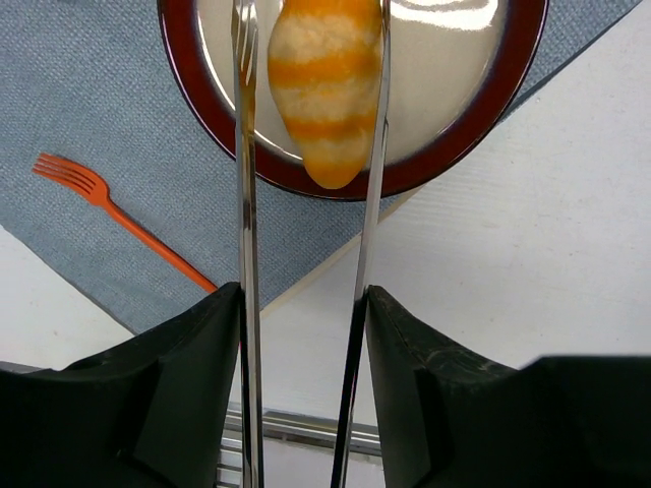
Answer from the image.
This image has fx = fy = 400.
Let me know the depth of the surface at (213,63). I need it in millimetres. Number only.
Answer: 235
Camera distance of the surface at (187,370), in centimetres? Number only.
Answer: 8.8
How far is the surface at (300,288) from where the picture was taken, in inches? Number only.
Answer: 12.2
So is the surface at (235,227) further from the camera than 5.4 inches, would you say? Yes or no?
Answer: Yes
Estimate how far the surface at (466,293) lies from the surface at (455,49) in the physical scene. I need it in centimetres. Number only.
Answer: 16.7
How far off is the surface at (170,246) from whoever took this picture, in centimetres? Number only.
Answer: 29.8
